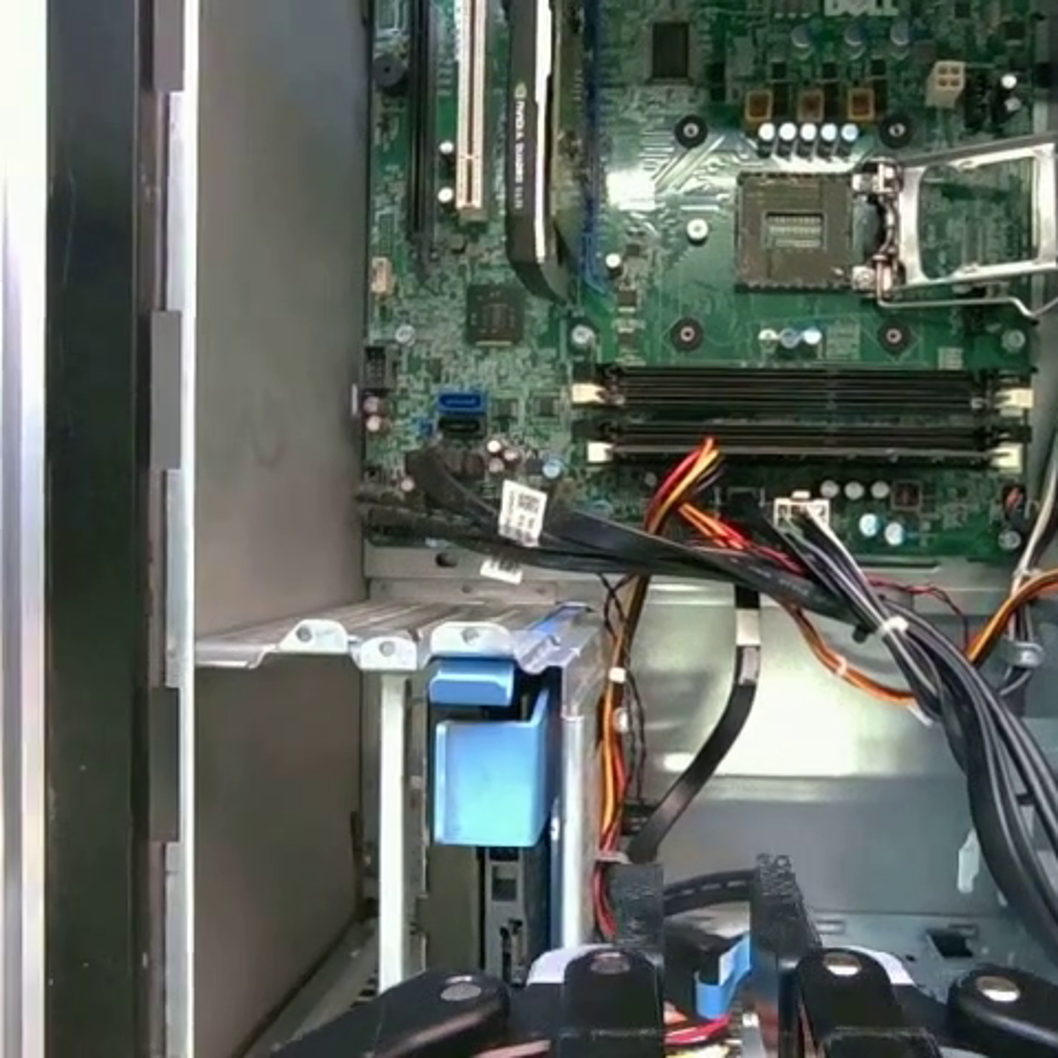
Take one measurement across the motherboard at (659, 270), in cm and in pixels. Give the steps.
Real span ≈ 24.1 cm
Edges: (371, 261), (1047, 284)
Span in pixels = √((1047 − 371)² + (284 − 261)²) = 676 px
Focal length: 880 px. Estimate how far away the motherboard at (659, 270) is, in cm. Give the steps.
Depth = focal length × real span / span in pixels = 880 × 24.1 / 676 = 31.4 cm
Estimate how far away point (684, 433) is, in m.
0.31
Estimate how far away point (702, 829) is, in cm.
34.2
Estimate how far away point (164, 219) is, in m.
0.17
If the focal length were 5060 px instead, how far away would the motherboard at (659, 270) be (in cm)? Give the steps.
Depth = focal length × real span / span in pixels = 5060 × 24.1 / 676 = 180.4 cm
